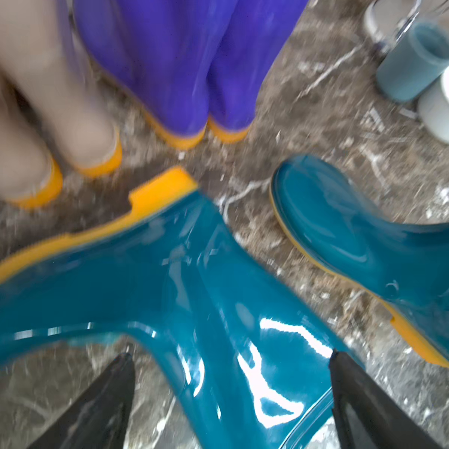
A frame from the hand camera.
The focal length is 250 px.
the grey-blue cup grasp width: 0.07 m
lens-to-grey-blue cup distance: 0.34 m
